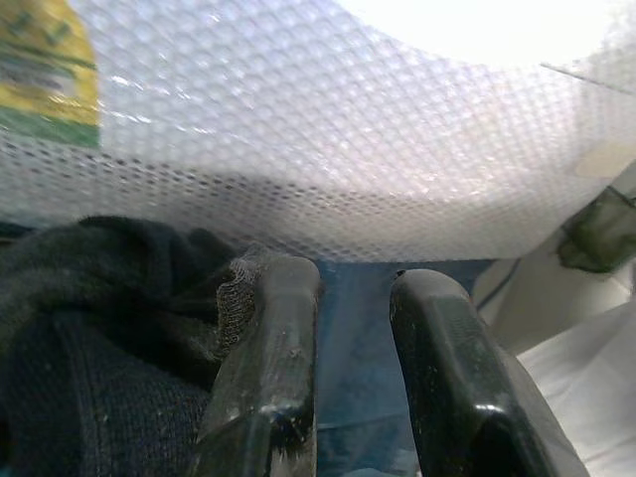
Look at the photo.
Guess how far the point at (398,264) is from the lens. Answer in centimeters. Answer: 33.2
How far into the scene is the point at (426,100), counting from the camera? Answer in centimeters. Answer: 22.2
Could you check which is nearer to the camera, the point at (552,423) or the point at (490,81)? Answer: point at (552,423)
The point at (425,229) is it farther from camera than the point at (485,259)? Return a boolean. Answer: False
